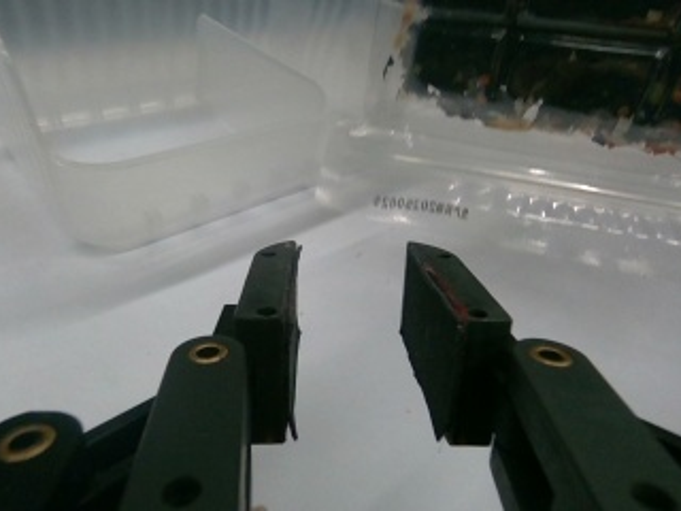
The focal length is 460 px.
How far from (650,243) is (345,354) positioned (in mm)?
244

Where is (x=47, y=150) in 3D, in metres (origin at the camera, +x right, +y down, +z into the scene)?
(-0.110, -0.040, 0.166)

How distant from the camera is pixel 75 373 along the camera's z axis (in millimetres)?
161

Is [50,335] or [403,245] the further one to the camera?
[403,245]

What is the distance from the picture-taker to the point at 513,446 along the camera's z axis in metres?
0.071

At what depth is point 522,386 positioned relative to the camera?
6.8 centimetres

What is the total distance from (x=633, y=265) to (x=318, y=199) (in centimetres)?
19.8

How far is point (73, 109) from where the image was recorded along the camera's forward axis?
276mm

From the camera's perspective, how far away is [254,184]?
245mm

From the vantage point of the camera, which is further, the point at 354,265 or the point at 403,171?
the point at 403,171

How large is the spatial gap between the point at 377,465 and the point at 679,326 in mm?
197

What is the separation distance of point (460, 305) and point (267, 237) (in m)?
0.174

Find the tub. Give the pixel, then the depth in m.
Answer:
[152,160], 0.188 m

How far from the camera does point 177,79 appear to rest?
0.315 meters

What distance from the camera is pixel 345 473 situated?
15.8 centimetres

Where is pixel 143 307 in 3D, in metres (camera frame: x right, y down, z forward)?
(-0.084, 0.022, 0.191)

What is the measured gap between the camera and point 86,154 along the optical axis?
263mm

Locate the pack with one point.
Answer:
(577,137)
